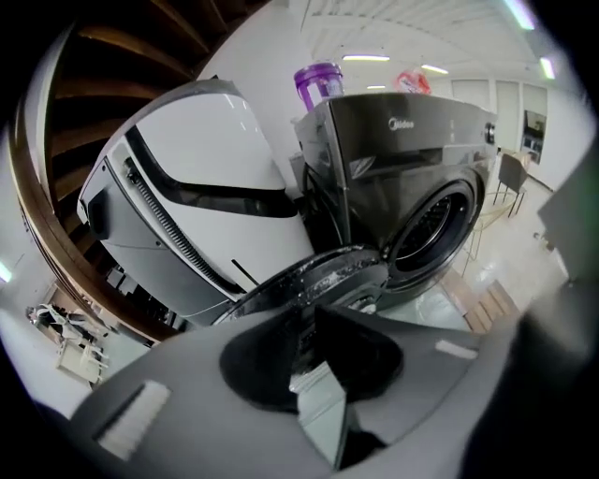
Operator: Which sits closer to the camera, the spot at column 192, row 308 or the spot at column 284, row 150, in this frame?
Robot: The spot at column 192, row 308 is closer.
Operator: Camera-wise, the spot at column 430, row 191 or the spot at column 230, row 181, which is closer?
Robot: I'd say the spot at column 430, row 191.
Operator: How far is the spot at column 196, row 308 from where the picture was taken?
Robot: It's roughly 42.9 centimeters from the lens.
Operator: Can you tell if the spot at column 395, row 122 is more than 10 centimeters away from the camera? Reply YES or NO.
Robot: YES
